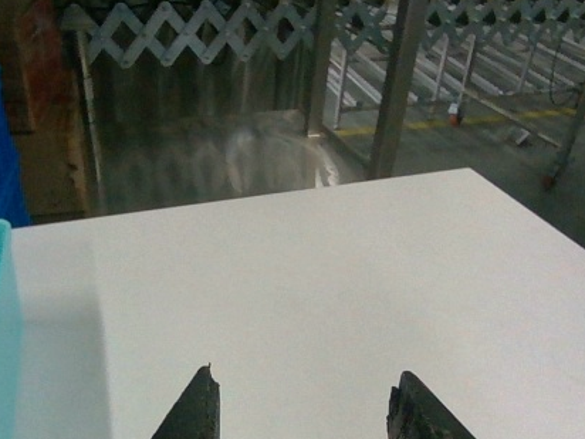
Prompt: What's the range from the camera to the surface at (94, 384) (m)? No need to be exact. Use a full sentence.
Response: The distance between the lens and the surface at (94, 384) is 0.45m.

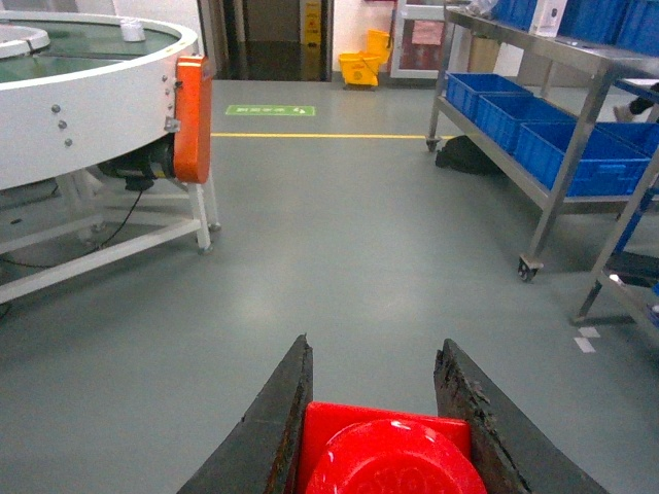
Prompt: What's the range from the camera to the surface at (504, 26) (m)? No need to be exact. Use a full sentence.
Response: The distance between the lens and the surface at (504, 26) is 1.94m.

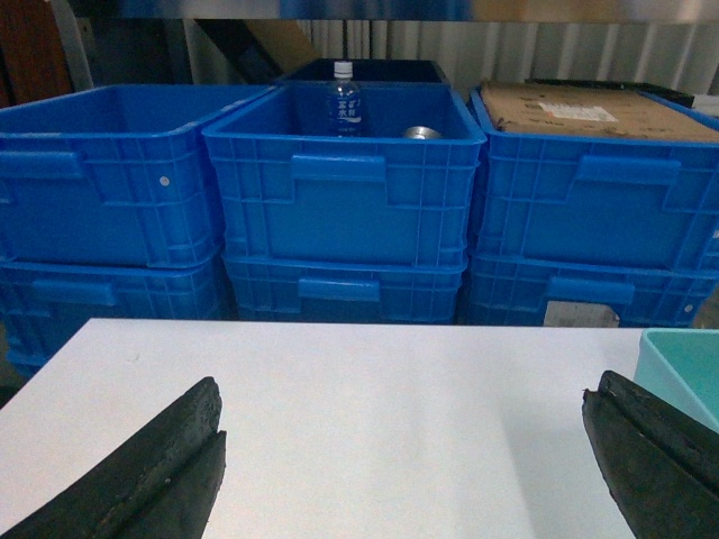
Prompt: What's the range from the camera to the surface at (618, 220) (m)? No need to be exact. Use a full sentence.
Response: The distance between the lens and the surface at (618, 220) is 0.56m.

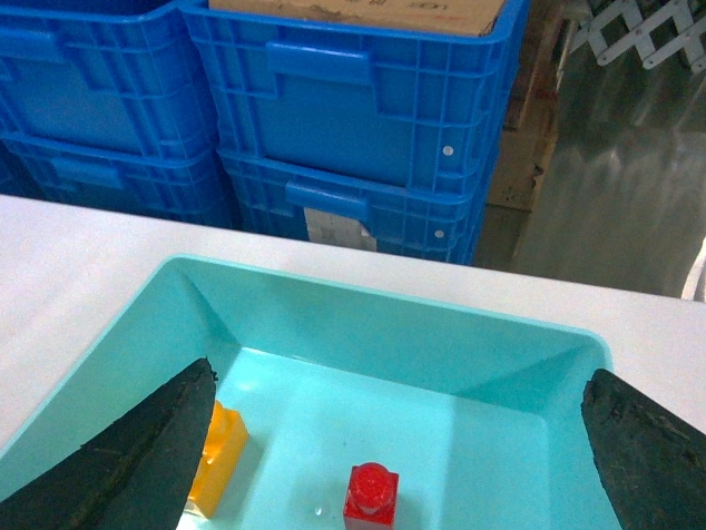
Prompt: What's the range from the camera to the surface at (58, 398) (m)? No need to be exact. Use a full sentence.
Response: The distance between the lens and the surface at (58, 398) is 0.26m.

